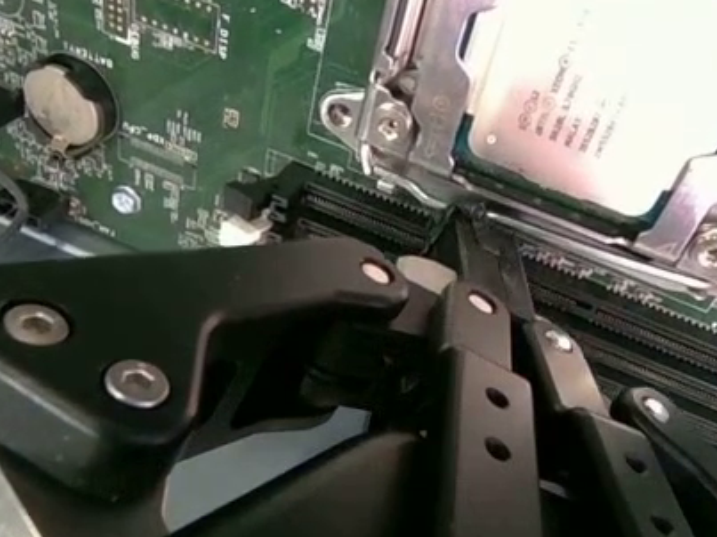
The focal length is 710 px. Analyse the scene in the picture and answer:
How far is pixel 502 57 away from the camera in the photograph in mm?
128

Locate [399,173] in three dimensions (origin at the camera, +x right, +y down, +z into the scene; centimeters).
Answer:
(0.9, -2.0, 15.3)

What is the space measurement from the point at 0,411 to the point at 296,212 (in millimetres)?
96

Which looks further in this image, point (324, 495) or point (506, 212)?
point (506, 212)

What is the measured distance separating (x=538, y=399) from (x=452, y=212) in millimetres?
54

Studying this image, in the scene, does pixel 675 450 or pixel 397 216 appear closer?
pixel 675 450

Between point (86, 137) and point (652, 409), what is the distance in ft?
0.47

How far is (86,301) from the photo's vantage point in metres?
0.08

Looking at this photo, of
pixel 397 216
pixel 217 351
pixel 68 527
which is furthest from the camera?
pixel 397 216

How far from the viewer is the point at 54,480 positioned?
73 mm

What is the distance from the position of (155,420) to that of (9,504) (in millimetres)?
16

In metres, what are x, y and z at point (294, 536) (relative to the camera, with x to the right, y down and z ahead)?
(-0.006, 0.027, 0.070)

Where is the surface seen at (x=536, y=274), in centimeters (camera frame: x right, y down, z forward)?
(4.0, 0.1, 15.7)

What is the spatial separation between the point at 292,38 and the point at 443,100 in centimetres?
3.6

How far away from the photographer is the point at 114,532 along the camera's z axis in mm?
70

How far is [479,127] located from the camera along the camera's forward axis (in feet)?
0.45

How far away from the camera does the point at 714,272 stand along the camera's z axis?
0.14m

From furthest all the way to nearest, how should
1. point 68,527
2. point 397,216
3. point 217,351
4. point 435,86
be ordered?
point 397,216
point 435,86
point 217,351
point 68,527

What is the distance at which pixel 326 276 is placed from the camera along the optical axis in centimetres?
10.8

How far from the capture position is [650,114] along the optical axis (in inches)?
4.86

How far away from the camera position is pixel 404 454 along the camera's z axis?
8.7cm

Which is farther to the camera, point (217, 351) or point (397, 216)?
point (397, 216)
